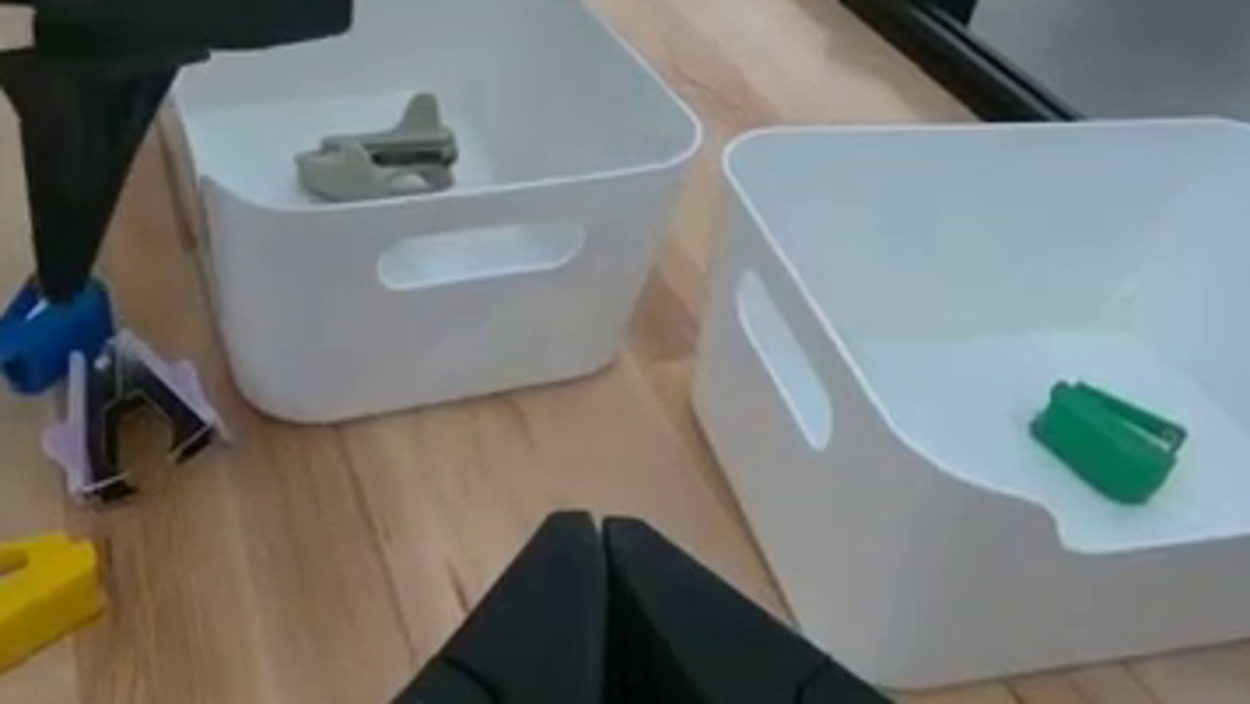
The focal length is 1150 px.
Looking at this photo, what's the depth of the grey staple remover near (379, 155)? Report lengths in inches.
It's roughly 15.8 inches from the lens.
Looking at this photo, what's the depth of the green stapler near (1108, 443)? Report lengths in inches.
It's roughly 13.1 inches from the lens.
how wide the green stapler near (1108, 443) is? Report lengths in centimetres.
Just about 2.7 centimetres.
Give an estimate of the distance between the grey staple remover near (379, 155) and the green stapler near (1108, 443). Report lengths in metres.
That's roughly 0.249 metres.
